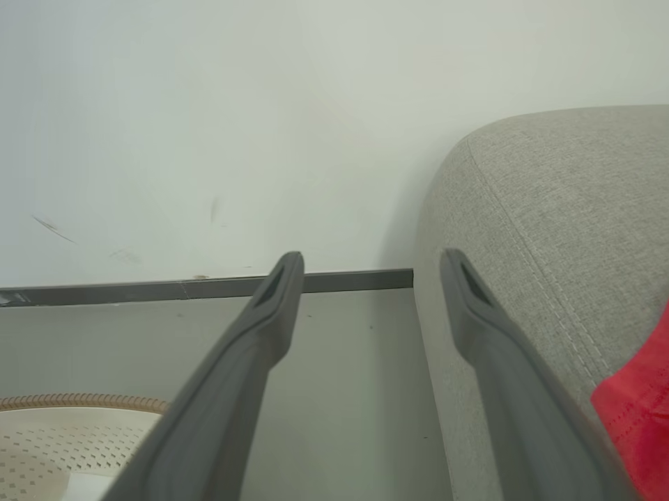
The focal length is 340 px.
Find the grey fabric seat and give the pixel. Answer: column 604, row 209
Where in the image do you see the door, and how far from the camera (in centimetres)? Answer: This image doesn't seem to have a door in it.
